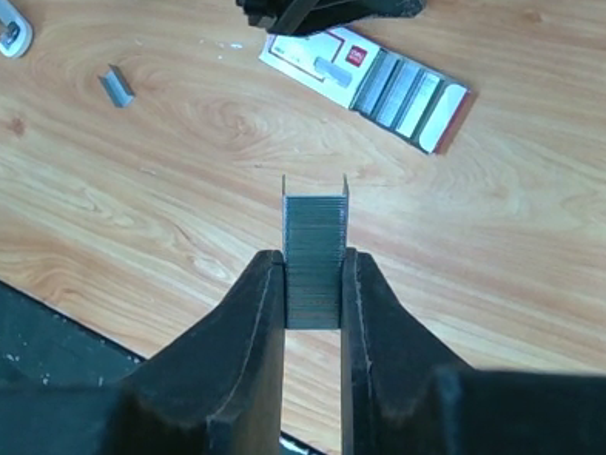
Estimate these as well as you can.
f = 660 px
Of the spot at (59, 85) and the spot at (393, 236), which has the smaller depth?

the spot at (393, 236)

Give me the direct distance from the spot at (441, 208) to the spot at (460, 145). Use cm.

3.5 centimetres

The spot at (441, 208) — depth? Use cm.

35.1 centimetres

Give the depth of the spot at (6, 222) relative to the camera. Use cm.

50.2 centimetres

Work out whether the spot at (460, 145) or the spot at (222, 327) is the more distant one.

the spot at (460, 145)

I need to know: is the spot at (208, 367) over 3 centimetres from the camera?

yep

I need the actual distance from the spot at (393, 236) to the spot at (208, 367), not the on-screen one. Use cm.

28.8 centimetres

